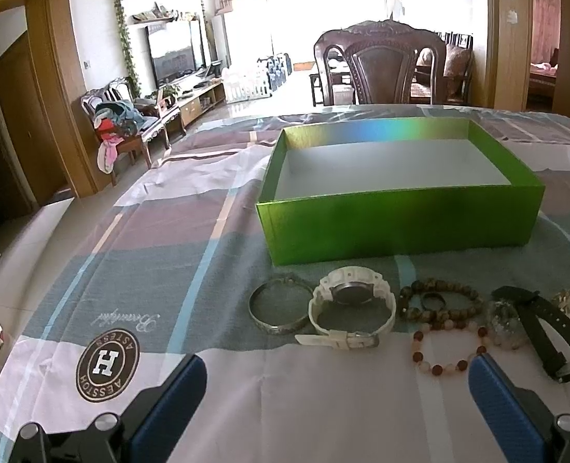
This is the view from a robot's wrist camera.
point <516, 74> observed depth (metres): 1.6
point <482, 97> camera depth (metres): 1.9
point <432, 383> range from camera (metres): 0.2
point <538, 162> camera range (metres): 0.4
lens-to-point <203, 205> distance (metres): 0.4
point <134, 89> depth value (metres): 3.3
